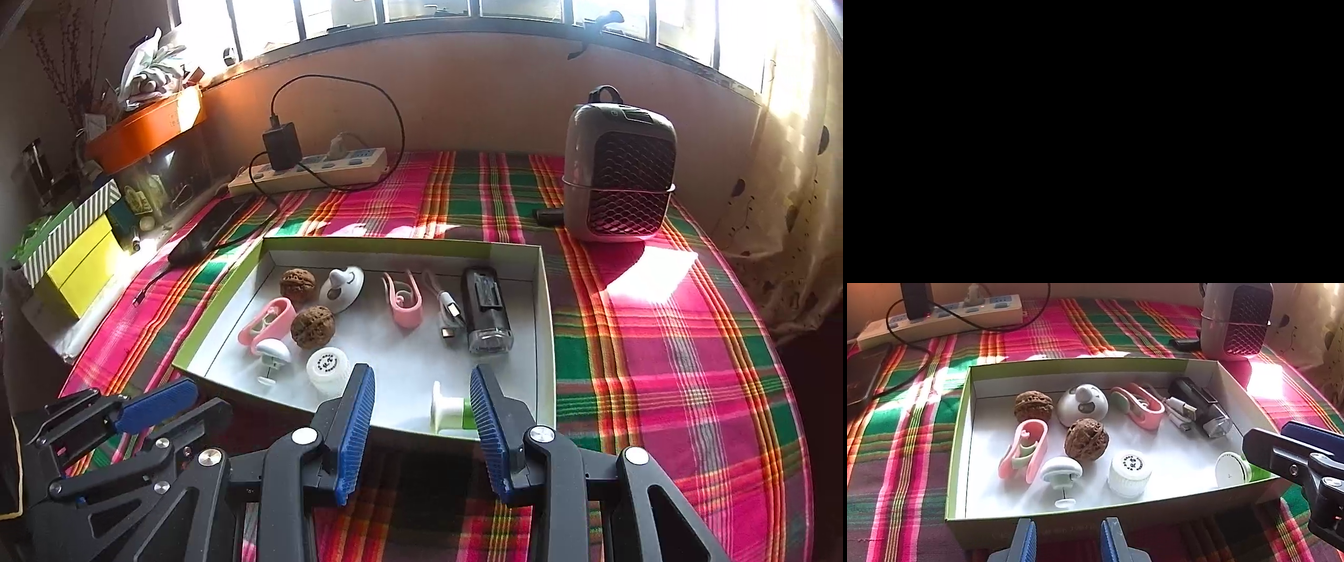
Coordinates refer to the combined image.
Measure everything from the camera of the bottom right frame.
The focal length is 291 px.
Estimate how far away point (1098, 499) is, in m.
0.185
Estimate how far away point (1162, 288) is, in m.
0.480
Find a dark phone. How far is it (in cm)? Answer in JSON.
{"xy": [853, 385], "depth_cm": 25.4}
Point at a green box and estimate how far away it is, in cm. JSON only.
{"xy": [961, 435], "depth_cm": 18.5}
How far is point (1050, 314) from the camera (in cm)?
41.2
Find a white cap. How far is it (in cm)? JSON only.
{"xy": [1130, 473], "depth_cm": 17.6}
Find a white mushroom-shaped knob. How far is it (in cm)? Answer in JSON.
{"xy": [1061, 473], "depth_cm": 17.3}
